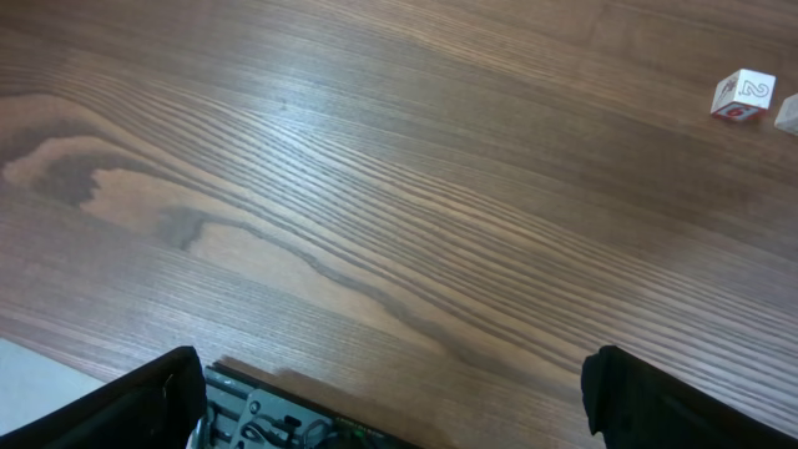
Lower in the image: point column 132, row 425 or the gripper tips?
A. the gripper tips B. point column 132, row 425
B
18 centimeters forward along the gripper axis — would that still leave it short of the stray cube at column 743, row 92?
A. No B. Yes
B
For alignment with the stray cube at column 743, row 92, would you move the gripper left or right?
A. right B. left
A
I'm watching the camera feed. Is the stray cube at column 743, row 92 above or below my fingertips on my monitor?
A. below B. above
B
